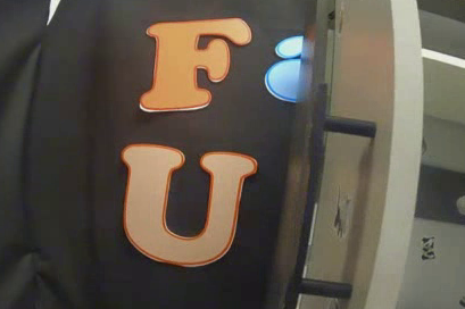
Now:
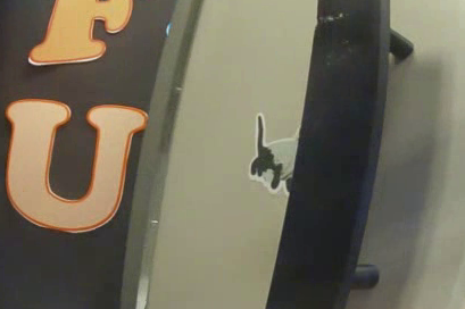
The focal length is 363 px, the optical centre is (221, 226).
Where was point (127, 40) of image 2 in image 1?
[230, 89]
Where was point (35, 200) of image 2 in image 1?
[152, 237]
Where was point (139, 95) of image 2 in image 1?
[247, 143]
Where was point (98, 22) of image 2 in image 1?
[200, 70]
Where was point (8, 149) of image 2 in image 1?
[125, 190]
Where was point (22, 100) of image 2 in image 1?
[136, 145]
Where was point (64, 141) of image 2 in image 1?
[179, 184]
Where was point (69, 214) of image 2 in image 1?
[185, 249]
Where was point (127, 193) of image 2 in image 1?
[239, 232]
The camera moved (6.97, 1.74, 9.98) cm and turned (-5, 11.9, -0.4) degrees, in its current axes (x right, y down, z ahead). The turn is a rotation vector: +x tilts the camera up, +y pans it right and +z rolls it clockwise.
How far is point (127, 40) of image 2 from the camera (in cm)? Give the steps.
Match in image 1: (230, 89)
Lens distortion: too large to triangulate
Estimated depth ≈ 75.5 cm
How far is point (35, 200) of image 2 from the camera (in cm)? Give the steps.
Match in image 1: (152, 237)
Lens distortion: too large to triangulate
Estimated depth ≈ 78.7 cm
